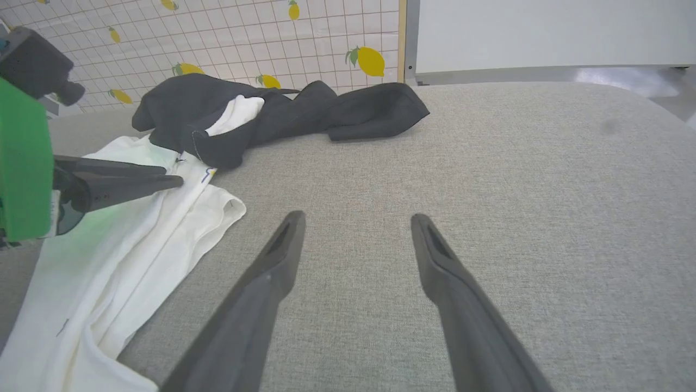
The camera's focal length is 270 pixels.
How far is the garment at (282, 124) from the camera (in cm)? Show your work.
Physical size: about 29.7 cm
Edge pixels: (133, 118), (405, 130)
Size in the image = sqrt((405 - 133)^2 + (130 - 118)^2) = 272 px
Depth = focal length * physical size / size in the image = 270 * 29.7 / 272 = 29.5 cm
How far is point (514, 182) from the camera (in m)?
0.23
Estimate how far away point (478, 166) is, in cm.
24.6
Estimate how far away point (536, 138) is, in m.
0.27
